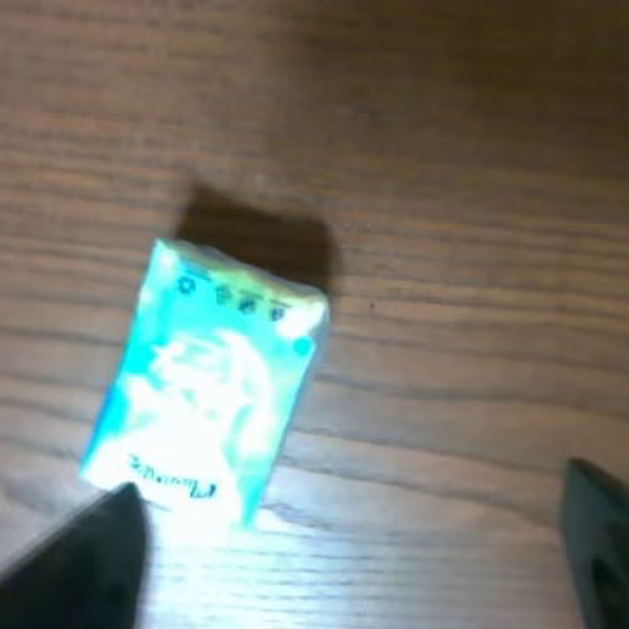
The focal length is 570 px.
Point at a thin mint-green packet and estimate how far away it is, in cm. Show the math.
Position in the image: (228, 334)
Opposite edges: (167, 508), (249, 266)
Size in the image = sqrt((249 - 167)**2 + (508 - 266)**2) = 256 px
Real size ~ 7.3 cm
Depth = focal length * real size / size in the image = 570 * 7.3 / 256 = 16.3 cm
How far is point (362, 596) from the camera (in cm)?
20.7
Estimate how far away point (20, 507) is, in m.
0.19
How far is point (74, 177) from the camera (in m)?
0.18
